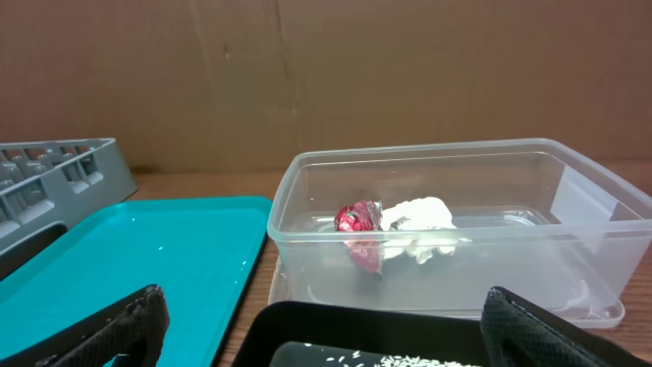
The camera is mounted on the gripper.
Q: For the point at (495, 51) and the point at (604, 230), which is farther from the camera?
A: The point at (495, 51).
Q: Find the distance between the point at (186, 221) and the camera. I need it in centimetres.
A: 49.9 cm.
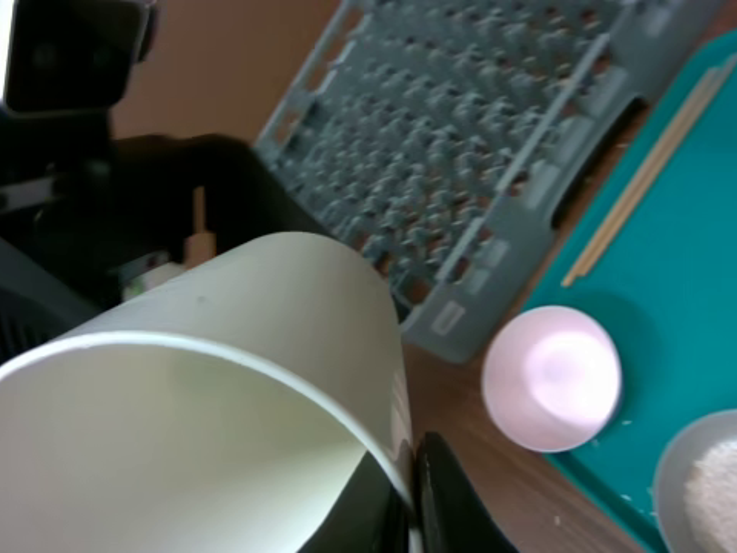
Q: For the point at (209, 386) and the point at (290, 280), which is farther from the camera?
A: The point at (209, 386).
Q: Find the distance between the point at (281, 226) and the camera. I need it in centimetres.
A: 22.1 cm.
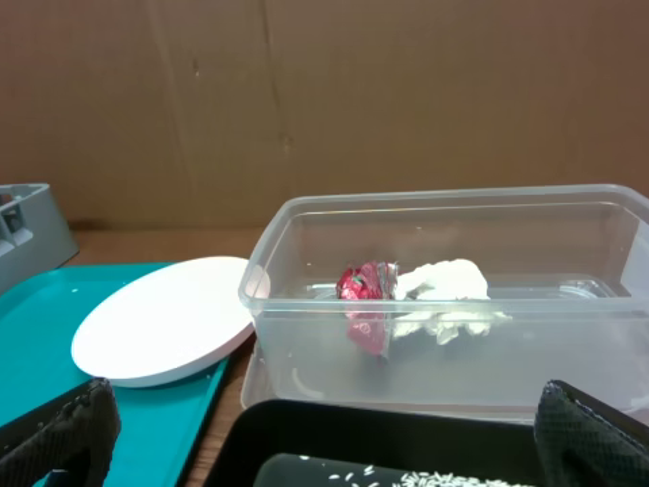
Q: For the point at (195, 234) and the point at (245, 380), which is farther from the camera?
A: The point at (195, 234).
Q: Find the distance between the point at (310, 134) and the camera. I need it in centimetres.
A: 58.6 cm.
